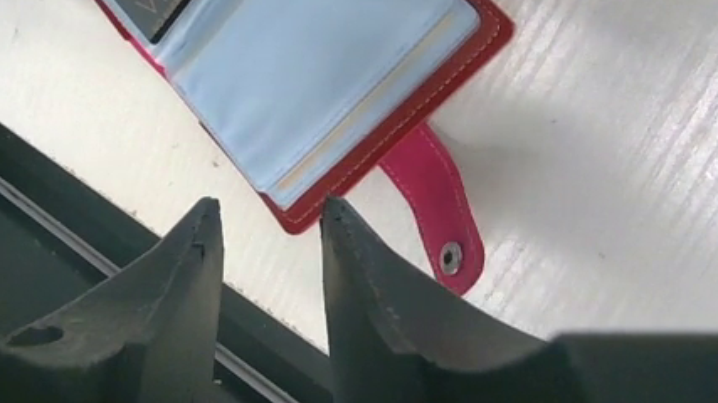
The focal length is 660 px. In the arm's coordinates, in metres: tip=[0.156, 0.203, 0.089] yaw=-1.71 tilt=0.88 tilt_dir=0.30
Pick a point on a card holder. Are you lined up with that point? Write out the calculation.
Card holder: pixel (330, 32)
Spot straight below the gripper: (379, 165)
Error right in the picture: about -0.018 m
Error up in the picture: about 0.044 m
Picture right, in the arm's axes = (cos(yaw), sin(yaw)) = (cos(-1.71), sin(-1.71)) = (-0.139, -0.990)
Picture up, in the arm's axes = (-sin(yaw), cos(yaw)) = (0.990, -0.139)
Move = error right * picture right + error up * picture up = -0.018 * (-0.139, -0.990) + 0.044 * (0.990, -0.139) = (0.046, 0.012) m
Goal = tip + move = (0.156, 0.203) + (0.046, 0.012) = (0.202, 0.215) m
Distance to move = sqrt(0.046^2 + 0.012^2) = 0.048 m
Lined up (within 0.02 m)? 0.048 >= 0.02, so no
